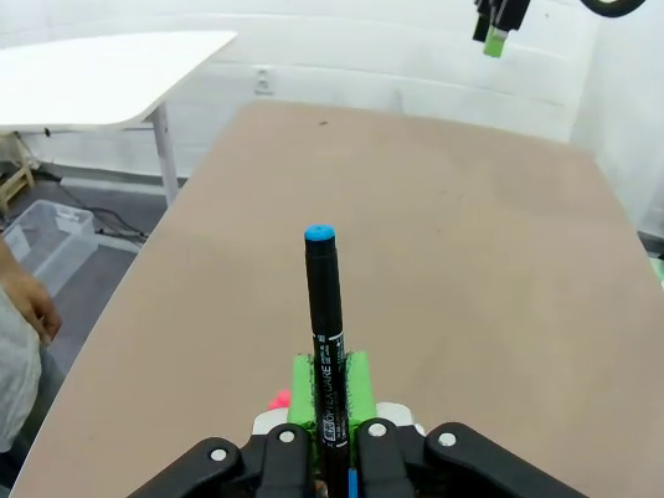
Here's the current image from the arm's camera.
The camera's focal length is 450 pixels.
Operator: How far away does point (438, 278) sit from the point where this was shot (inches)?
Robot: It's about 16.8 in away.
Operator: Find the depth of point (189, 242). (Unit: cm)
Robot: About 44.3 cm.
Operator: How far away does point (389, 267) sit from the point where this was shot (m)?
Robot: Its depth is about 0.433 m.
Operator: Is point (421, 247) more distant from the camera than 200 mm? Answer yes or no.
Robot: yes
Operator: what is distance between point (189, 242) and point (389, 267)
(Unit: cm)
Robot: I'd say 20.3 cm.
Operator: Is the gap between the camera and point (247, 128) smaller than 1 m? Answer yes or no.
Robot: yes
